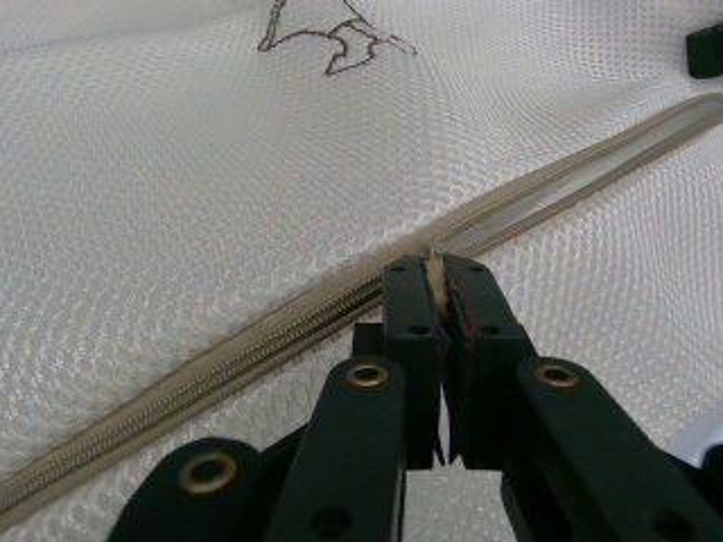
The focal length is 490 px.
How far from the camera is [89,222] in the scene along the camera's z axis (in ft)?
0.56

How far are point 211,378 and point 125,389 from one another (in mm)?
22

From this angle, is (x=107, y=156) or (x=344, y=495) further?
(x=107, y=156)

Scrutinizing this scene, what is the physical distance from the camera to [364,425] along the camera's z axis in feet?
0.21

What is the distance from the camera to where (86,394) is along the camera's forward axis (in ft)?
0.41

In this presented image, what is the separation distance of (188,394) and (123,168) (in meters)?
0.10

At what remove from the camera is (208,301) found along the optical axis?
0.451 ft

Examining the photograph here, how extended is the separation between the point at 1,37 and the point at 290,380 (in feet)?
0.76

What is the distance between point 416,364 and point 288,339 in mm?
58

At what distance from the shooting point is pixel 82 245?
0.540 feet

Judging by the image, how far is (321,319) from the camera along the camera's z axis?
132mm

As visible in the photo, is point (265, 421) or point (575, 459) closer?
point (575, 459)

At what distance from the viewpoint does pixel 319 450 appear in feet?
0.20

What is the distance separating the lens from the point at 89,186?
178mm

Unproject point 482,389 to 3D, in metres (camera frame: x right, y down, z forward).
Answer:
(0.019, 0.019, 0.077)

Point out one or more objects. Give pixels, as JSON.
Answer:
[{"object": "zip", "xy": [245, 344]}]

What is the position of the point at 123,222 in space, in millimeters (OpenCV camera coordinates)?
(-81, -16, 170)

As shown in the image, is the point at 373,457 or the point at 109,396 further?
the point at 109,396
